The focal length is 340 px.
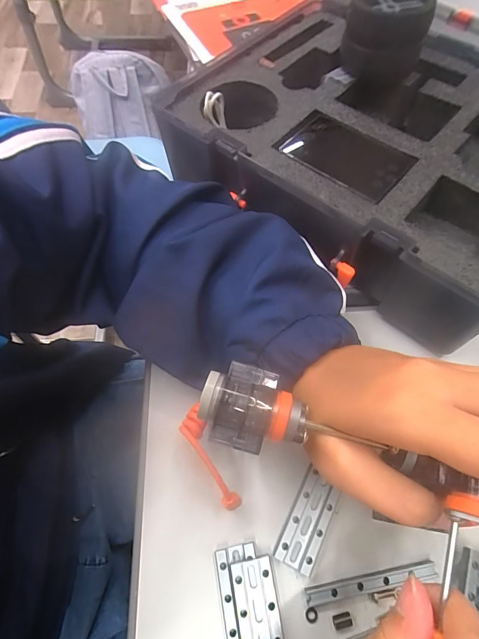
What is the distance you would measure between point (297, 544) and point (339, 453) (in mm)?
96

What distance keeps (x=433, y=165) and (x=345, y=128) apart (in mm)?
74

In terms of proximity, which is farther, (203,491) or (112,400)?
(112,400)

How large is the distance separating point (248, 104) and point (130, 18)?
1.87 meters

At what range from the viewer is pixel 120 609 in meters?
0.32

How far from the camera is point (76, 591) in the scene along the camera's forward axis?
309 mm

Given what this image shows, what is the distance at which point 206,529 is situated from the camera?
21.2 centimetres

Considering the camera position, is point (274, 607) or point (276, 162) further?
point (276, 162)

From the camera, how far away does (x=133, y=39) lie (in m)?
1.51

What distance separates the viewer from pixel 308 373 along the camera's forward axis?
18.2 centimetres

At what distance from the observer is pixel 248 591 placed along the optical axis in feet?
0.61

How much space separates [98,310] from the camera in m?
0.26

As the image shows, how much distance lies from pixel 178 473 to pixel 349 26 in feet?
1.26

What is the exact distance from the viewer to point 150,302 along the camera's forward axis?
22.1 centimetres

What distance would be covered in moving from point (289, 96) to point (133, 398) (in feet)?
1.12

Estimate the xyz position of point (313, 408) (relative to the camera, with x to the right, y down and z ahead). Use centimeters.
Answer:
(3.6, 4.4, 16.2)

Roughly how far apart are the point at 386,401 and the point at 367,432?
0.051ft

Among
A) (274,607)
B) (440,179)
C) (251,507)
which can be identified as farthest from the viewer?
(440,179)

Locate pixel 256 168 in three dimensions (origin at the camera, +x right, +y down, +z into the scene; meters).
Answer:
(0.013, -0.106, 0.251)

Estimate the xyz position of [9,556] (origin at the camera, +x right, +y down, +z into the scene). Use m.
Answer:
(-0.168, 0.176, 0.254)

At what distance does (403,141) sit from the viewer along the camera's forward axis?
263 millimetres

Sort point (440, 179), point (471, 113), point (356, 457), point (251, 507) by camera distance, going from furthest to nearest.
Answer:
point (471, 113), point (440, 179), point (251, 507), point (356, 457)

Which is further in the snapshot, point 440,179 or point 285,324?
point 440,179
